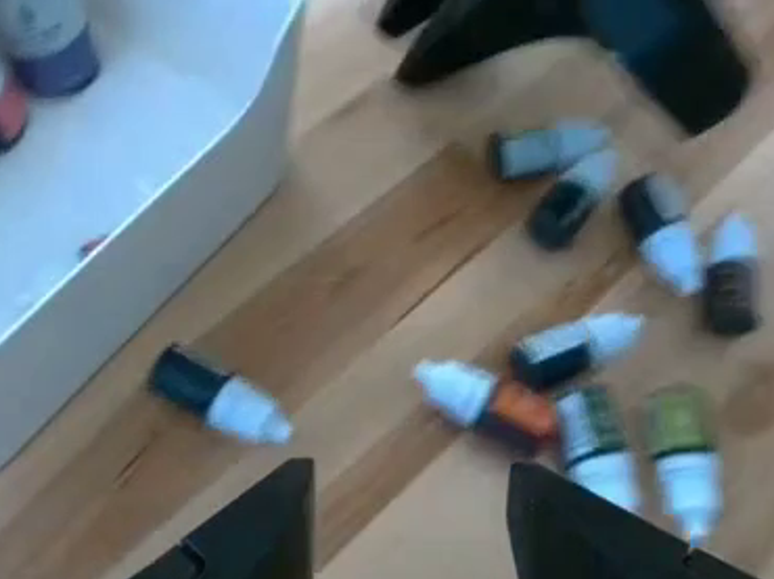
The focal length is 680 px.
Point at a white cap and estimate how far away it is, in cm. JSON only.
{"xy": [461, 383], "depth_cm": 22.6}
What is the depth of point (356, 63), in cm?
29.7
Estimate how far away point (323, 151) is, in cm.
27.7
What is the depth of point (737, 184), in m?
0.286
